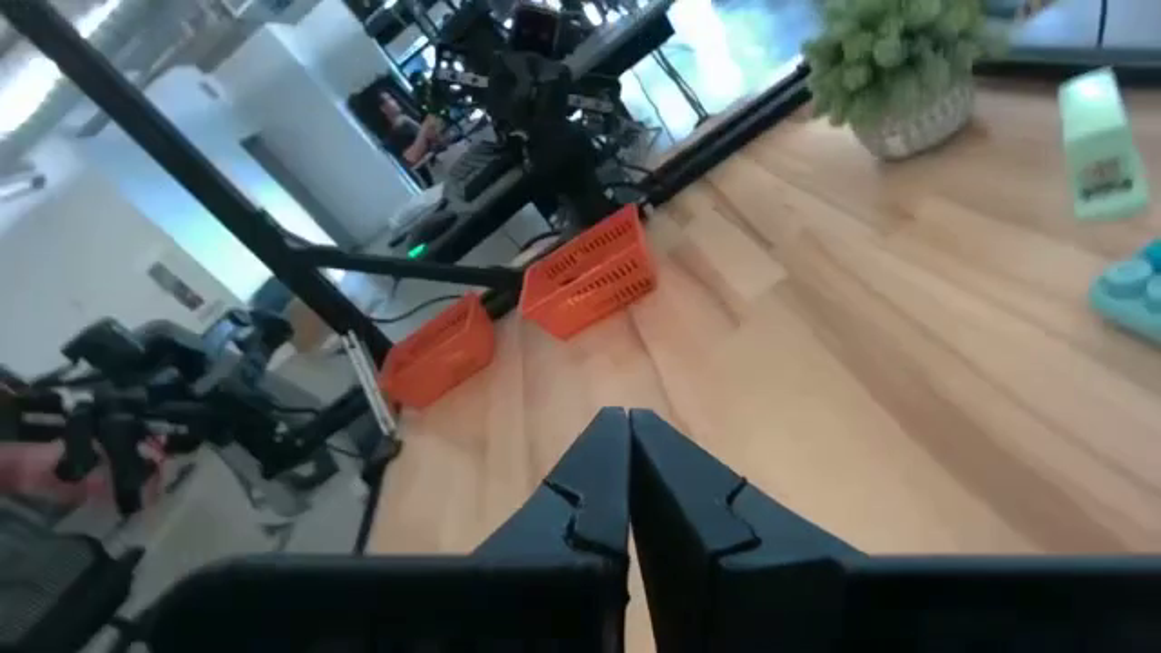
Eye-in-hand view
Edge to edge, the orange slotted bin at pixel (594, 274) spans 0.145 meters.
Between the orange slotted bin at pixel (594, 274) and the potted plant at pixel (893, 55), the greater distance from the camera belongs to the orange slotted bin.
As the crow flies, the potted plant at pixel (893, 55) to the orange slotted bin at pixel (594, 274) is 0.309 meters.
